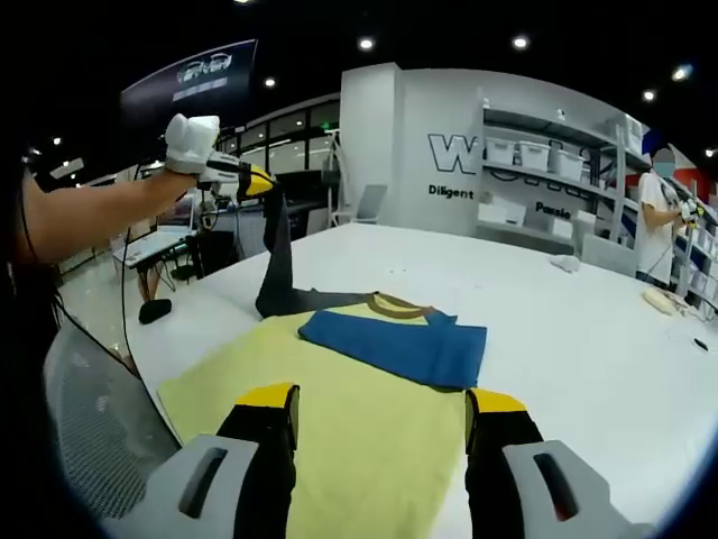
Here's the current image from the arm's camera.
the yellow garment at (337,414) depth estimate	23.4 cm
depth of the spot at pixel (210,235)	221.6 cm
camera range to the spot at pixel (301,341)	35.1 cm
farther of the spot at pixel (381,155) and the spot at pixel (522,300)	The spot at pixel (381,155)
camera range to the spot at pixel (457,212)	253.9 cm
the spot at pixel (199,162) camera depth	21.0 cm
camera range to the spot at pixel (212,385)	24.6 cm
